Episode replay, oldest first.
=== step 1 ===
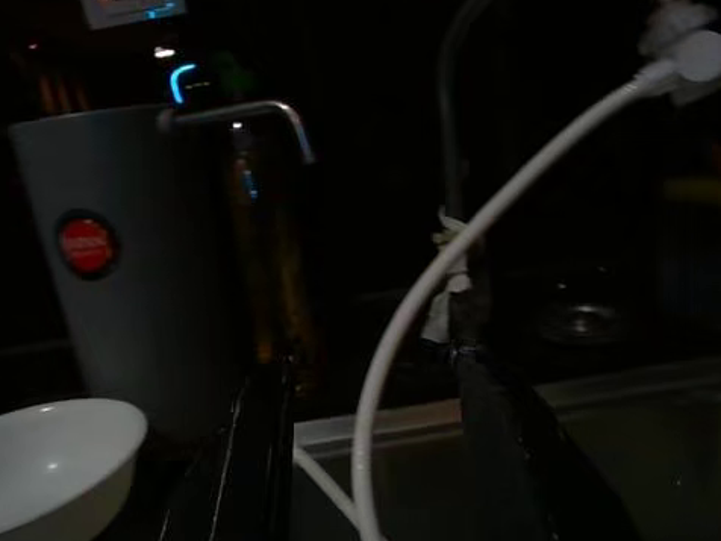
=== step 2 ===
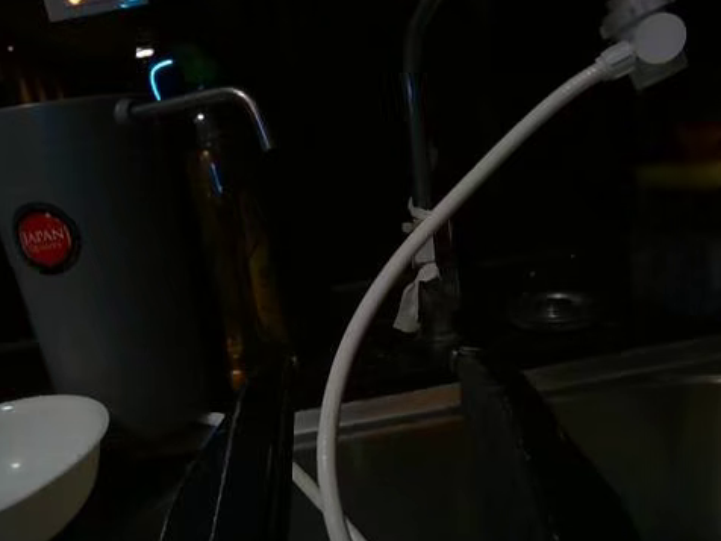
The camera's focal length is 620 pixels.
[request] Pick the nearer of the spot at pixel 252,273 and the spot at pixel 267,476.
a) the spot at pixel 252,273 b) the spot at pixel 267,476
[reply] b)
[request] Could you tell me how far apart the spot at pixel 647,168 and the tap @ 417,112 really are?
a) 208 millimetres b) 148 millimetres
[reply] a)
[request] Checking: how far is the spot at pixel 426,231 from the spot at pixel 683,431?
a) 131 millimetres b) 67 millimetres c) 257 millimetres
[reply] c)
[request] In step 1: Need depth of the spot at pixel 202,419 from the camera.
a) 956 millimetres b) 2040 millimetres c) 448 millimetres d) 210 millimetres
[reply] c)
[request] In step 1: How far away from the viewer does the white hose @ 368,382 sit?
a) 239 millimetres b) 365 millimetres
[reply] b)
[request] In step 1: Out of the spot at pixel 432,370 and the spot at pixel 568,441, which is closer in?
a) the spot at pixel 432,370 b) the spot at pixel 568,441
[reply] b)
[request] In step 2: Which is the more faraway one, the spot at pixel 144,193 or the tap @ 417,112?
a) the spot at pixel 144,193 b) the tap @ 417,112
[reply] b)
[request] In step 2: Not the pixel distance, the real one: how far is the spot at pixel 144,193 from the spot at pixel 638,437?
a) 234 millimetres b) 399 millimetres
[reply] b)
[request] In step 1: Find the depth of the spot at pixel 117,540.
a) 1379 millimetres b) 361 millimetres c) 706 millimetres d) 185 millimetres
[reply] b)
